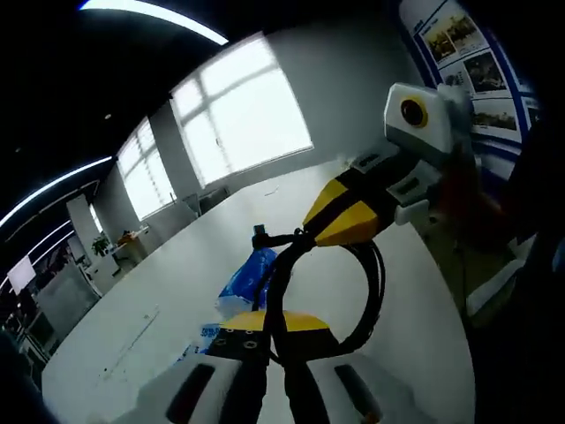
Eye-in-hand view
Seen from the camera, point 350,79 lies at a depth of 1494 millimetres.
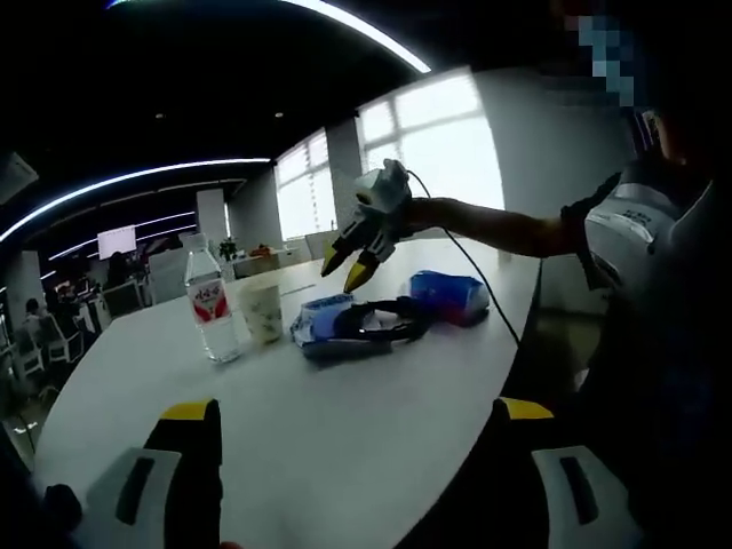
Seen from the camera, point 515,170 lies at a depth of 1757 millimetres.
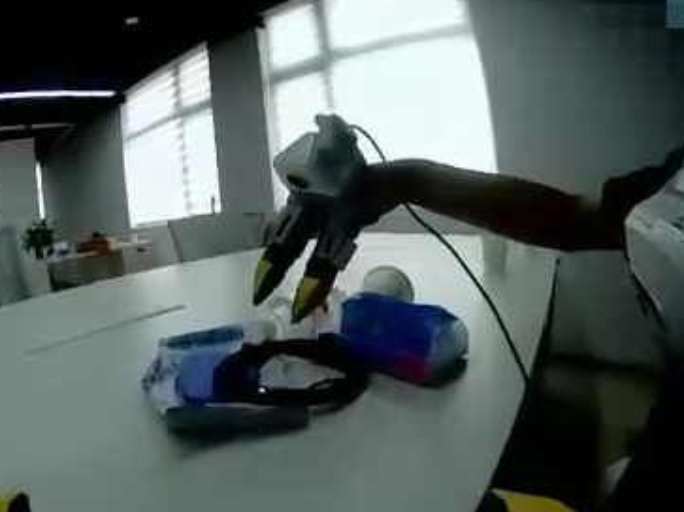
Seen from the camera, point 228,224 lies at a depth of 1947 millimetres.
